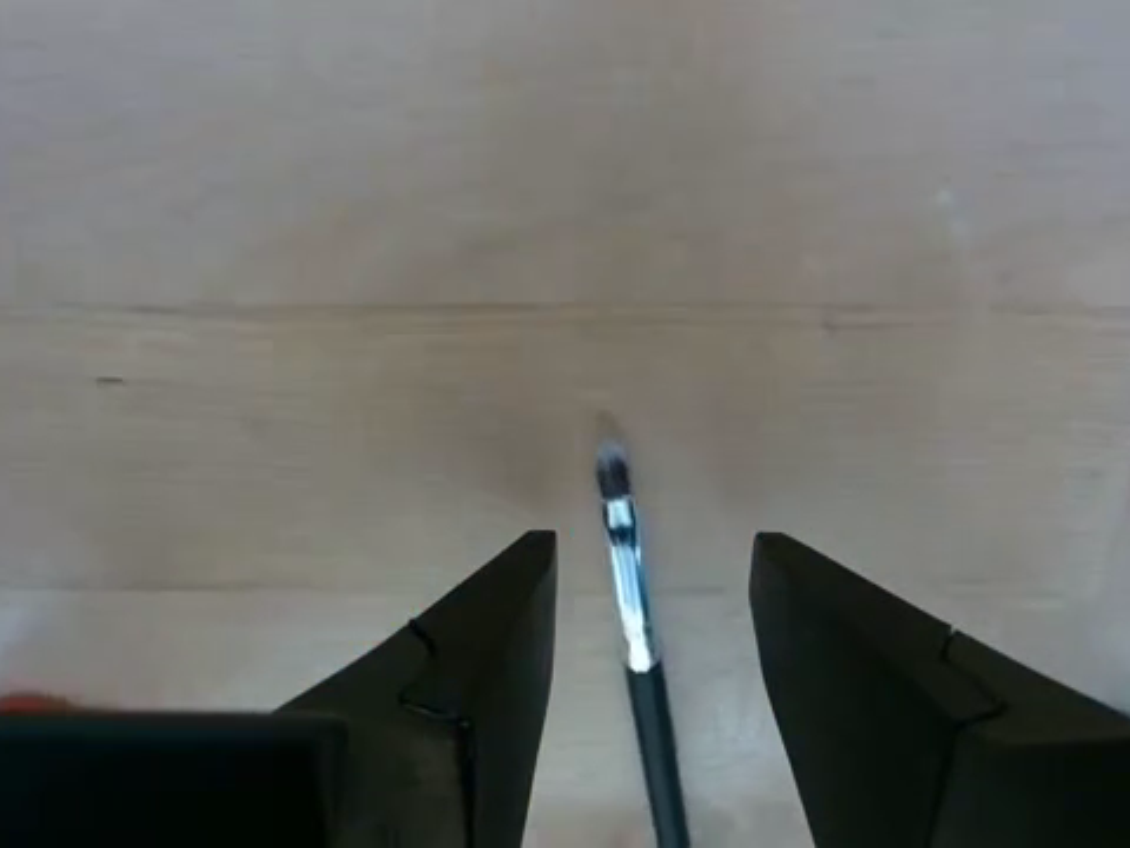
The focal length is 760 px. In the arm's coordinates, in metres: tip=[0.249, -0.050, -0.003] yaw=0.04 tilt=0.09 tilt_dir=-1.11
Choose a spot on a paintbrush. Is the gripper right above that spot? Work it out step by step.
Paintbrush: at (634, 623)
Spot straight below the gripper: (646, 535)
Error right in the image: about -0.002 m
Error up in the image: about -0.016 m
Image right, in the arm's axes = (cos(yaw), sin(yaw)) = (cos(0.04), sin(0.04)) = (0.999, 0.040)
Image up, in the arm's axes = (-sin(yaw), cos(yaw)) = (-0.040, 0.999)
Move = error right * image right + error up * image up = -0.002 * (0.999, 0.040) + (-0.016) * (-0.040, 0.999) = (-0.001, -0.016) m
New position = tip + move = (0.249, -0.050) + (-0.001, -0.016) = (0.248, -0.066) m
Length of the move = sqrt((-0.001)^2 + (-0.016)^2) = 0.016 m
Lined up (within 0.02 m)? 0.016 < 0.02, so yes
